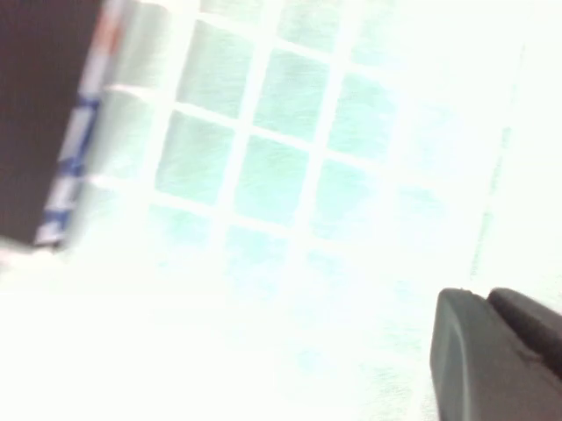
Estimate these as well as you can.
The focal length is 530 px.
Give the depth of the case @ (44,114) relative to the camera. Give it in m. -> 0.222
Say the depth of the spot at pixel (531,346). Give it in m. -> 0.088
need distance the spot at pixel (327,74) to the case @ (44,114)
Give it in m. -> 0.140
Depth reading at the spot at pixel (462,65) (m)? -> 0.288
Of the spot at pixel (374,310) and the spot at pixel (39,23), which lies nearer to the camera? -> spot at pixel (39,23)
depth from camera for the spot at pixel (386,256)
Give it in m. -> 0.281
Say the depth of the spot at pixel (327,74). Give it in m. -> 0.279
